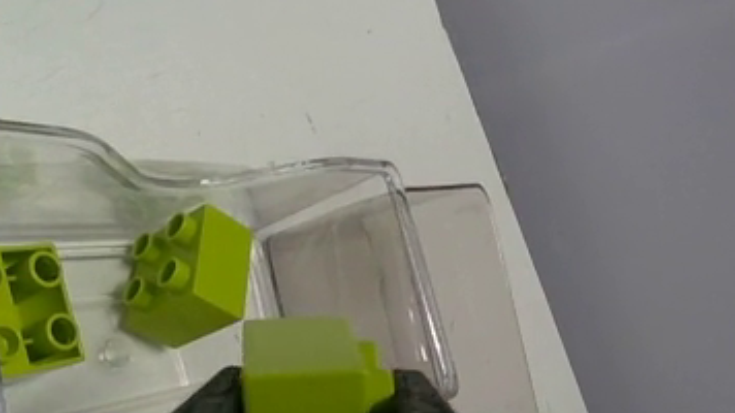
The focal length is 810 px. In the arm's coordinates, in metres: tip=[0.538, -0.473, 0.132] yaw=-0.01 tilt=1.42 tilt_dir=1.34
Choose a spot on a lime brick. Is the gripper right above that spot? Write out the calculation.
Lime brick: pixel (308, 395)
Spot straight below the gripper: (320, 385)
Offset right in the picture ≈ -0.019 m
Offset up in the picture ≈ -0.009 m
Picture right, in the arm's axes = (cos(yaw), sin(yaw)) = (cos(-0.01), sin(-0.01)) = (1.000, -0.010)
Picture up, in the arm's axes = (-sin(yaw), cos(yaw)) = (0.010, 1.000)
Move = offset right × picture right + offset up × picture up = -0.019 × (1.000, -0.010) + (-0.009) × (0.010, 1.000) = (-0.019, -0.009) m
Goal = tip + move = (0.538, -0.473) + (-0.019, -0.009) = (0.519, -0.482) m
Distance to move = √((-0.019)² + (-0.009)²) = 0.021 m
Lined up (within 0.02 m)? 0.021 ≥ 0.02, so no
